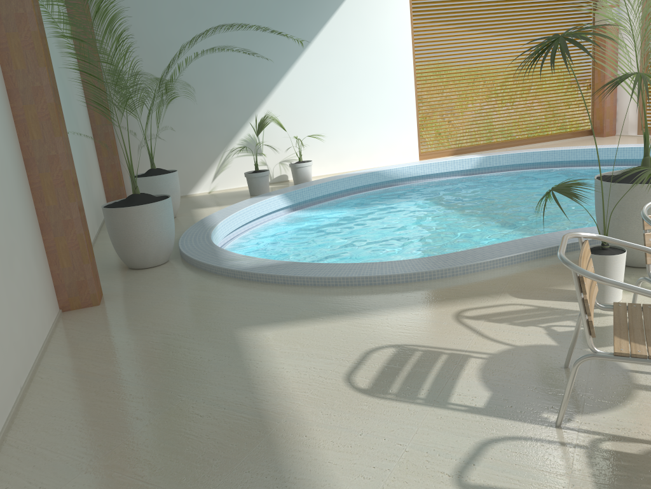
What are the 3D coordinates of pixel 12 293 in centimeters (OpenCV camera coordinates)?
(-188, 29, 338)

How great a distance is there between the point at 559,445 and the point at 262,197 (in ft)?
21.6

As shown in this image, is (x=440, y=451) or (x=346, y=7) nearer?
(x=440, y=451)

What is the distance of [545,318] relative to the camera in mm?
3469

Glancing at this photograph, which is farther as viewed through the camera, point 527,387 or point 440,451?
point 527,387

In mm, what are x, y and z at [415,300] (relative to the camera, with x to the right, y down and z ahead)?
(633, 396, 3969)

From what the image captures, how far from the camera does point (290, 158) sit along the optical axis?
1017cm

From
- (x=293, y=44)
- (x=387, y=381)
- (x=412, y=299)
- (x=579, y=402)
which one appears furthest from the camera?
(x=293, y=44)

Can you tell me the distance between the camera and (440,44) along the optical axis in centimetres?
1096

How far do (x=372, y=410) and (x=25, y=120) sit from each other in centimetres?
332

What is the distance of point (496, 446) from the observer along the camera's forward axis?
7.61 ft

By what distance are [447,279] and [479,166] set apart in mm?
6412

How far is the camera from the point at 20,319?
3.44 meters

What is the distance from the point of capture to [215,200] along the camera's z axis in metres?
9.08

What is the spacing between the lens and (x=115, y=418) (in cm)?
286

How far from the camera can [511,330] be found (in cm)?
335

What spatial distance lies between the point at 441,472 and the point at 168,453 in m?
1.20

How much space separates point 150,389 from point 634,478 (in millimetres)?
2346

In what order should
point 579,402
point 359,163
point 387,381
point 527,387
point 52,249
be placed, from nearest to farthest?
point 579,402 < point 527,387 < point 387,381 < point 52,249 < point 359,163

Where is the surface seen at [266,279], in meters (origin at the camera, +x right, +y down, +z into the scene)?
(-0.49, 0.29, 4.70)

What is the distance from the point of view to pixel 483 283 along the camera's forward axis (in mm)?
4154

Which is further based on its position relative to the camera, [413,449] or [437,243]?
[437,243]

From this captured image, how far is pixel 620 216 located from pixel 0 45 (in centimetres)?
457
